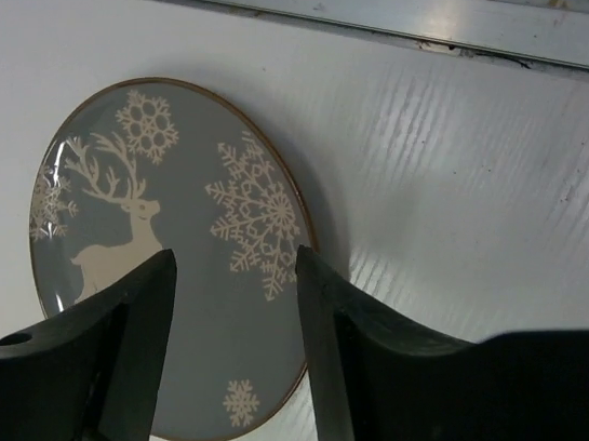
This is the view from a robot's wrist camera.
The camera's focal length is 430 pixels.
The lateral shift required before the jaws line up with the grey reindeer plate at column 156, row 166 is 2 inches left.
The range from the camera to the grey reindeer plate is 10 inches.
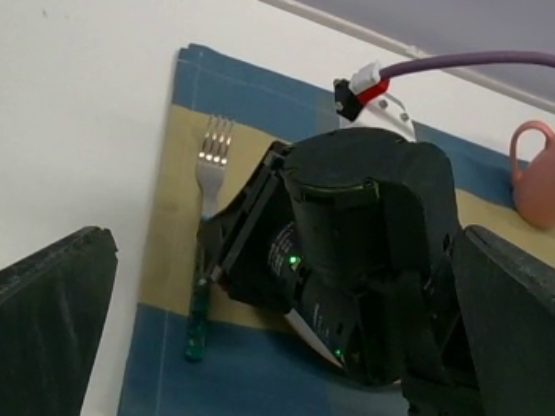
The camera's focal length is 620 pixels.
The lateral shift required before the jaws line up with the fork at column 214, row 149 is 3 inches left.
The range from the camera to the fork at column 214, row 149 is 21 inches.
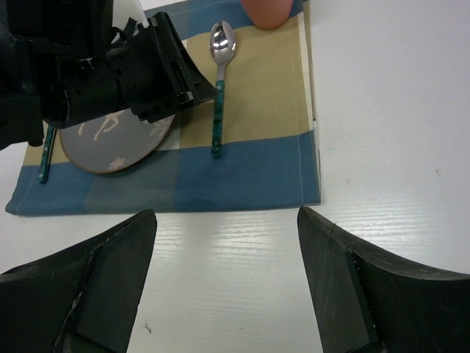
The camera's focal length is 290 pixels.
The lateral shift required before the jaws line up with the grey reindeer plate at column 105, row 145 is 8 inches left.
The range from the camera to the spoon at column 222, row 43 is 17 inches.
